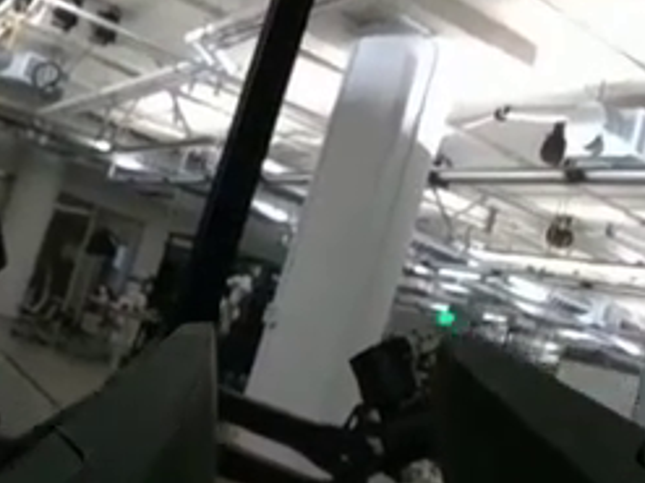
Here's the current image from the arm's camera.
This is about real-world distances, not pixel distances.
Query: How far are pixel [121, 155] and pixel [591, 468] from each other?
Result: 554.6 centimeters
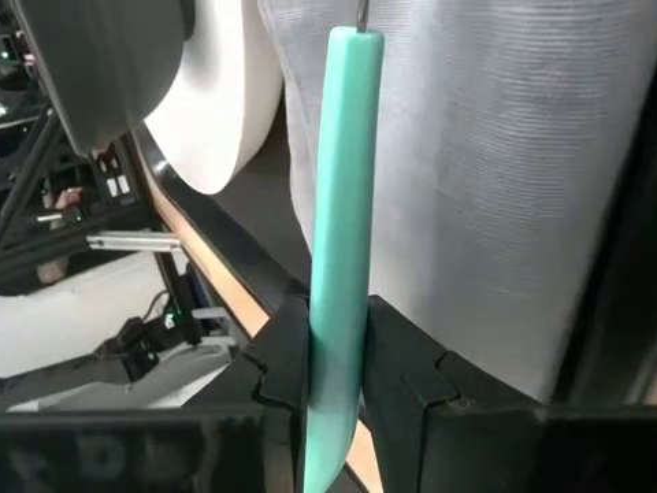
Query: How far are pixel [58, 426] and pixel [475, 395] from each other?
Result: 5.0 centimeters
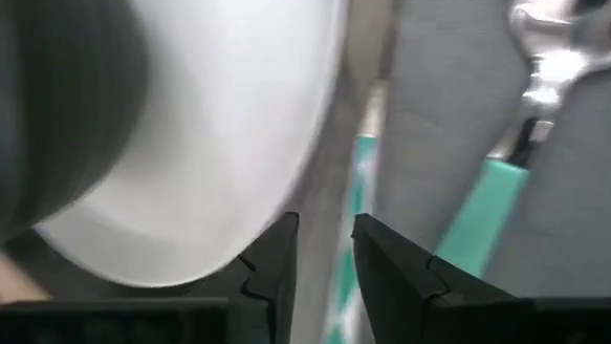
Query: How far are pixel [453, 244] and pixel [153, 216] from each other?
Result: 15.4 centimeters
